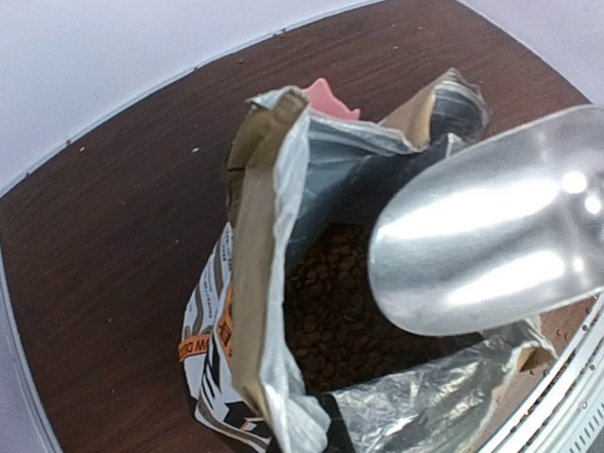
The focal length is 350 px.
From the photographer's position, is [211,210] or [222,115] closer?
[211,210]

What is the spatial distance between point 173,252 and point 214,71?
13.35 inches

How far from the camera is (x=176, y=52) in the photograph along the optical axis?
538 millimetres

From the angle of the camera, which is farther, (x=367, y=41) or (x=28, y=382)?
(x=367, y=41)

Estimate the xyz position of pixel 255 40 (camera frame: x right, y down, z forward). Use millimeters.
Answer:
(-90, -357, 596)

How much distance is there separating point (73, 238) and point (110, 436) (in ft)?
0.88

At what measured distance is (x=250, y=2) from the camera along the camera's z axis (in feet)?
1.78

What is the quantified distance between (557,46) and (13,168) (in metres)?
1.16

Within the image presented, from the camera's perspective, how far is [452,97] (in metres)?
0.13

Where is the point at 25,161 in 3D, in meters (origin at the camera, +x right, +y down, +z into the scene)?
(-0.500, -0.118, 0.479)

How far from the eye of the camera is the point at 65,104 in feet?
1.53

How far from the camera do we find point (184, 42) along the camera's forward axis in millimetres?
531

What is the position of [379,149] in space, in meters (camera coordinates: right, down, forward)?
(0.031, -0.030, 0.132)

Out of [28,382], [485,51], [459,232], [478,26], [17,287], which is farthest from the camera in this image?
[478,26]

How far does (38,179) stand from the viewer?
0.47 metres

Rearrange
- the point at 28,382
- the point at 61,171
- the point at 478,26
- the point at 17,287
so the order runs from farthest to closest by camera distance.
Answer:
the point at 478,26
the point at 61,171
the point at 17,287
the point at 28,382

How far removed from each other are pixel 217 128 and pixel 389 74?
0.30 meters

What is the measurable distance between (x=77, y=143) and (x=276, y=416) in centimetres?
60.8

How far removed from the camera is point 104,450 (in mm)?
296

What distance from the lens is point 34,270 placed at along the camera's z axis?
1.296 ft

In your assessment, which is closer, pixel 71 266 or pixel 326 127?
pixel 326 127

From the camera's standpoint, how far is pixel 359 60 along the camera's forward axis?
559 millimetres

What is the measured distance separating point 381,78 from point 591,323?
1.632 feet
